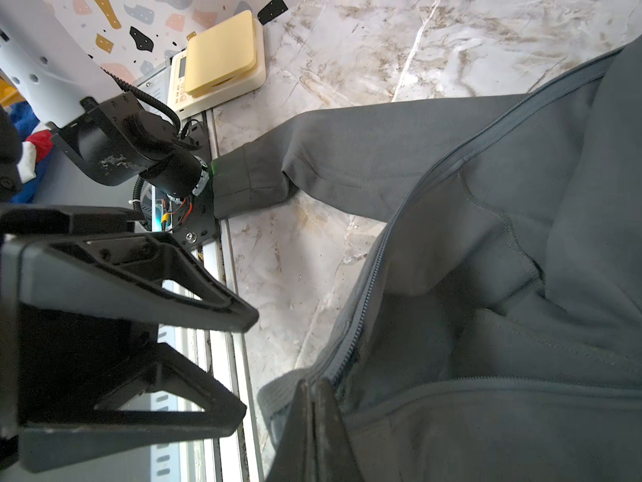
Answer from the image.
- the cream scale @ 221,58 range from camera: 41.3 cm
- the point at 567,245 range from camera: 18.8 cm
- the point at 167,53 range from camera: 52.5 cm
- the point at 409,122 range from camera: 31.1 cm
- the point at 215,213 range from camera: 35.3 cm
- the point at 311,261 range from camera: 30.0 cm
